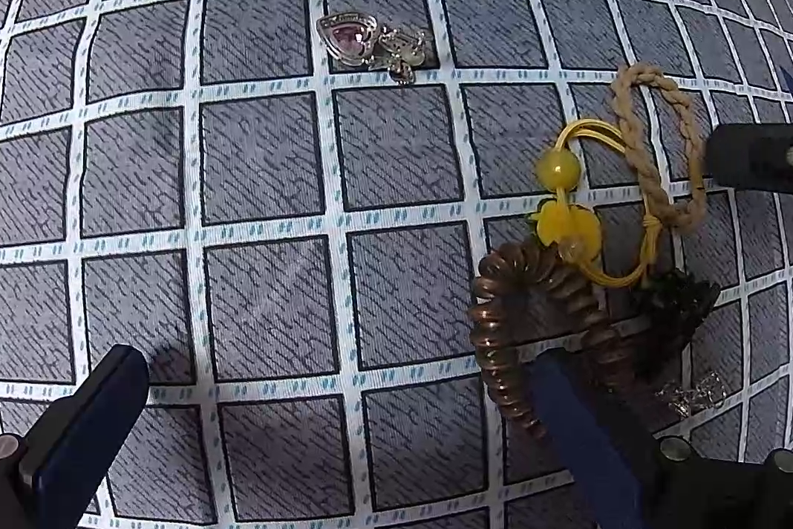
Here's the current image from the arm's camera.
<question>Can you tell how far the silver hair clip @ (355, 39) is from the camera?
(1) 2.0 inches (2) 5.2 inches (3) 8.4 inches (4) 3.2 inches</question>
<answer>2</answer>
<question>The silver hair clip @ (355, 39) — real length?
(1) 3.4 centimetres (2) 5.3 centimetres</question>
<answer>1</answer>
